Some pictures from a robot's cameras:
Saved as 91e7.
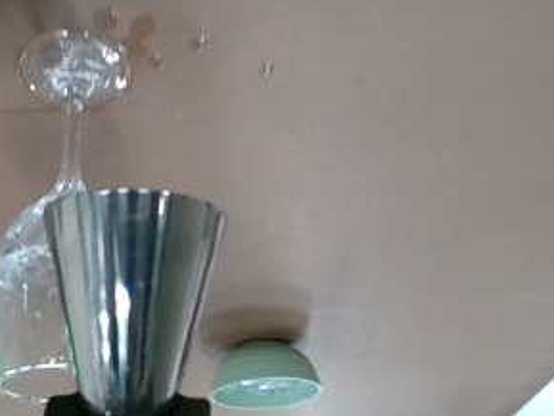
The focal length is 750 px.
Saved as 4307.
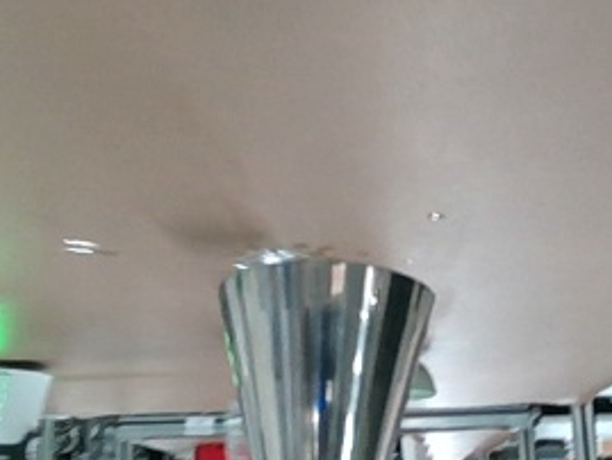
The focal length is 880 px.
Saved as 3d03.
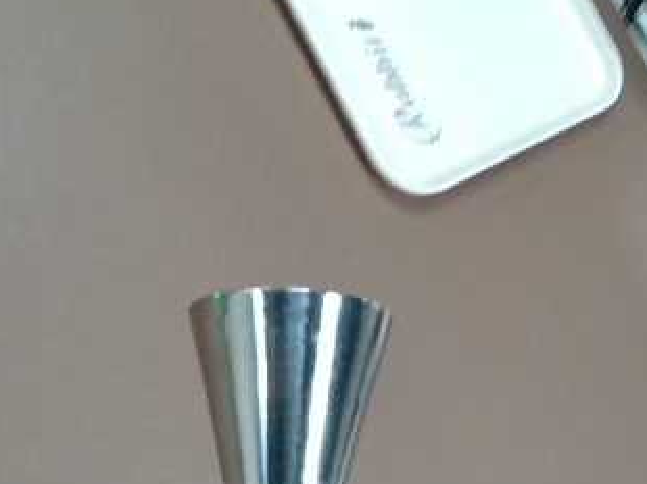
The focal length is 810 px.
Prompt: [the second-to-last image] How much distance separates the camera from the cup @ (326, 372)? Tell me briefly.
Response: It's about 5.6 inches away.

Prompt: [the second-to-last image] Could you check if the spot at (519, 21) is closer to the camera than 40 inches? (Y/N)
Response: Y.

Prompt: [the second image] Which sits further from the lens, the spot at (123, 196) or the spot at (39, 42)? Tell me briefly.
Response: The spot at (123, 196) is further.

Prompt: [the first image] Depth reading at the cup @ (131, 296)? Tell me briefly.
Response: It's 5.5 inches away.

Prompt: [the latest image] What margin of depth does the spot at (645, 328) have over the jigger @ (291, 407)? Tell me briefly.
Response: The spot at (645, 328) is farther by 15.3 inches.

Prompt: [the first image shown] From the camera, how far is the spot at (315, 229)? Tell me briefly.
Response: Depth: 26.3 inches.

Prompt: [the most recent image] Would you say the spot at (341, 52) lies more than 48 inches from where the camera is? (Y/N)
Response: N.

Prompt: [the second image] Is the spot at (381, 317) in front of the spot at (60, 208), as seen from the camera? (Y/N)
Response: Y.

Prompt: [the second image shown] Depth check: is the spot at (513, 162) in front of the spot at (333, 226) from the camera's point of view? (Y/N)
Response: Y.

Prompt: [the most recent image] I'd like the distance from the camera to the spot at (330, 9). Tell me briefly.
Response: I'd estimate 19.3 inches.

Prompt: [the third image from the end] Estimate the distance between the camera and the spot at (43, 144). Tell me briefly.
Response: About 19.9 inches.

